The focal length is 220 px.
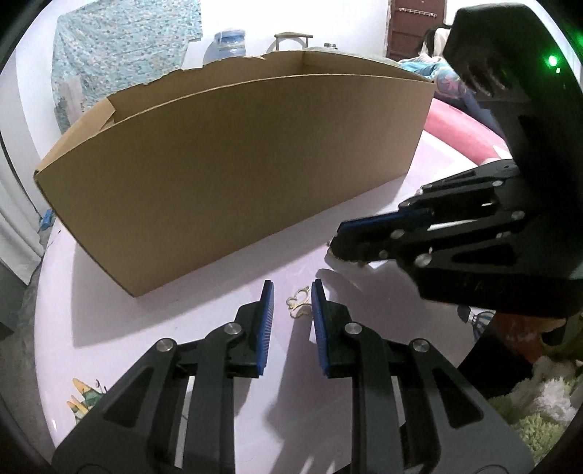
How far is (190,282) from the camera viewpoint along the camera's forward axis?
0.15 meters

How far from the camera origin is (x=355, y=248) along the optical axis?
12.9 cm

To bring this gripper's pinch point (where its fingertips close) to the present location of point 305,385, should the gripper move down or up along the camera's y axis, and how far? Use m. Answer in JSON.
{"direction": "down", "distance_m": 0.051}

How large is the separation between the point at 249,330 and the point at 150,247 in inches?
3.19

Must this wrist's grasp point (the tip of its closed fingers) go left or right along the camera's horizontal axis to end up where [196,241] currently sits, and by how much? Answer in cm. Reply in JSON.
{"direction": "left", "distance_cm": 6.1}

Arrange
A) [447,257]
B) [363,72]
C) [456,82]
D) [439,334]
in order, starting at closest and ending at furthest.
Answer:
[447,257]
[439,334]
[363,72]
[456,82]

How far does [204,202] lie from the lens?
0.385 feet

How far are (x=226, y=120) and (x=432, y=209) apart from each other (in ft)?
0.41

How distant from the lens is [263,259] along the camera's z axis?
0.16 metres

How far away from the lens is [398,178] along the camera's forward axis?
228 millimetres

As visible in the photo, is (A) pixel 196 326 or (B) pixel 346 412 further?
(A) pixel 196 326

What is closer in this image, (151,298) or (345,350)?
(345,350)

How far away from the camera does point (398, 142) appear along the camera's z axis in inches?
7.09

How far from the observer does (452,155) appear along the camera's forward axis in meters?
0.25

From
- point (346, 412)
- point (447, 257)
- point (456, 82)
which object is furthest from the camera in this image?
point (456, 82)

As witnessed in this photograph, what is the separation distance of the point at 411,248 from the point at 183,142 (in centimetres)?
11.2

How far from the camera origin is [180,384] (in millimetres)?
60

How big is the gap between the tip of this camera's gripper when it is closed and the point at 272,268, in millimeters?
30

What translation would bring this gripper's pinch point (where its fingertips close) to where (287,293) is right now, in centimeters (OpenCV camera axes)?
(-0.4, 0.5, 1.3)

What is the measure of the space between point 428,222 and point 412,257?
1.58 inches

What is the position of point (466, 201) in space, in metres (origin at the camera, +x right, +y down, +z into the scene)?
(0.099, -0.018, 0.100)

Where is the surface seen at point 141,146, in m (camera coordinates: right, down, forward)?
(-0.065, -0.037, 0.075)

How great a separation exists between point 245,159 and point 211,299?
9.2 centimetres

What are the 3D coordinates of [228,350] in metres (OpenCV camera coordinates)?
(-0.023, 0.042, 0.070)

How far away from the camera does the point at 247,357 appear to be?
0.07 metres

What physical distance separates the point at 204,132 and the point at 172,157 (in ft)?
0.06

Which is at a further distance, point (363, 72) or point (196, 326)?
point (363, 72)
